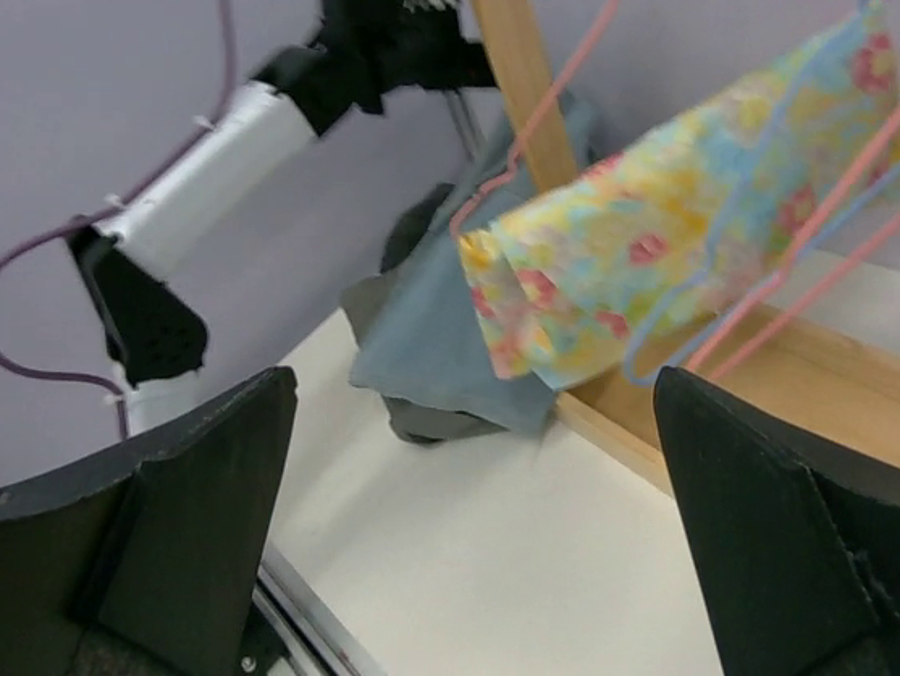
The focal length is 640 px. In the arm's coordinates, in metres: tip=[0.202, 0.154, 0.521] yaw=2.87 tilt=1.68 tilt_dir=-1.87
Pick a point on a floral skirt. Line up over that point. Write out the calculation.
Floral skirt: at (702, 241)
Going straight down, the gripper lands: below the picture
Offset right in the picture ≈ 0.112 m
Offset up in the picture ≈ 0.304 m
Picture right, in the arm's axes = (cos(yaw), sin(yaw)) = (cos(2.87), sin(2.87)) = (-0.963, 0.268)
Picture up, in the arm's axes = (-sin(yaw), cos(yaw)) = (-0.268, -0.963)
Move = offset right × picture right + offset up × picture up = 0.112 × (-0.963, 0.268) + 0.304 × (-0.268, -0.963) = (-0.189, -0.263) m
New position = tip + move = (0.202, 0.154) + (-0.189, -0.263) = (0.013, -0.109) m
Length of the move = √((-0.189)² + (-0.263)²) = 0.324 m
Already lined up (within 0.02 m)? 0.324 ≥ 0.02, so no
